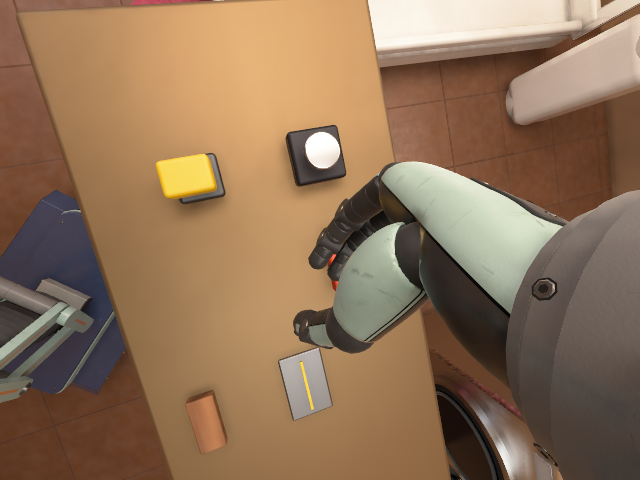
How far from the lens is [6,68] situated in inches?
42.15

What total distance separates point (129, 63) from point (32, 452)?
167.1 centimetres

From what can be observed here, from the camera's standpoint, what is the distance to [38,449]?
1203mm

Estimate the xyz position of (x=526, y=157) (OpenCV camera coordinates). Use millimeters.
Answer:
(1239, -495, 1687)

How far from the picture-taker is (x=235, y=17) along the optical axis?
0.50m

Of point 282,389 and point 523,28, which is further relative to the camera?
point 523,28

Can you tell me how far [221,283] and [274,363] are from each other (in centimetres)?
19.8

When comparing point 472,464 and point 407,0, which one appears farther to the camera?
point 407,0

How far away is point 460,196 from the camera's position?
80 mm

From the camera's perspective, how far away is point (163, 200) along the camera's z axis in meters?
0.50

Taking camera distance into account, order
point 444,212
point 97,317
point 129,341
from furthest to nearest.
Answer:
1. point 97,317
2. point 129,341
3. point 444,212

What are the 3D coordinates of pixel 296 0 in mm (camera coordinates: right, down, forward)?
(-44, -448, 526)

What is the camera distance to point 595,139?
180.5cm

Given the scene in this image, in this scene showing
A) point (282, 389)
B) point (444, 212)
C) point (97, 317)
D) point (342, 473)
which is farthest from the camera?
point (97, 317)

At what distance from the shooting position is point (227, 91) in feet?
1.68

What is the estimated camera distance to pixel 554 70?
134.9 cm

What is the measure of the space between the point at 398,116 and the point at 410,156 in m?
0.21

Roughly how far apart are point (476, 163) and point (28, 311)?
2014 millimetres

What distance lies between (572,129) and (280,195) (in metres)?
2.13

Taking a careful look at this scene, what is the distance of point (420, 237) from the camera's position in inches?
3.35

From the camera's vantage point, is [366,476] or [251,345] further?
[366,476]

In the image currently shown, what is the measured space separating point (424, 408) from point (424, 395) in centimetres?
3.3

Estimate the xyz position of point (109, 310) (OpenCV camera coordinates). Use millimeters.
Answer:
(-783, 262, 1046)
